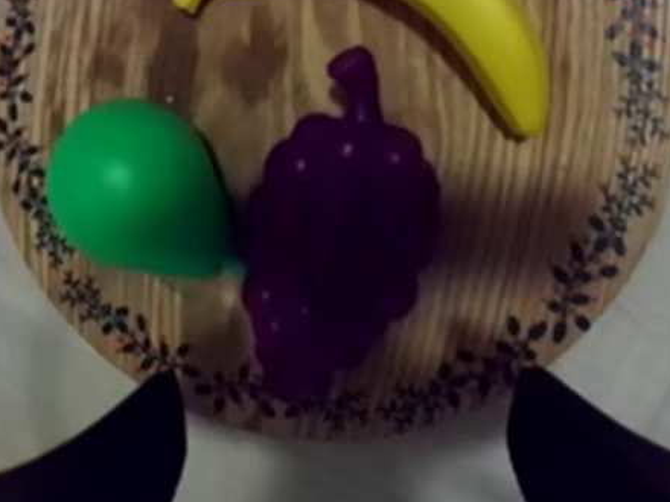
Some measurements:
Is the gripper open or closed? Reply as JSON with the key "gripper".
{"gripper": "open"}
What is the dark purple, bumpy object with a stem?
It is a toy bunch of grapes.
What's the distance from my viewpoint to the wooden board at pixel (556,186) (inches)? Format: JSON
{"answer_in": 9.0}
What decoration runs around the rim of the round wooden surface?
A ring of dark leafy sprigs runs around the rim.
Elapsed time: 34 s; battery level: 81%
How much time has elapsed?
The elapsed time is 34 s.
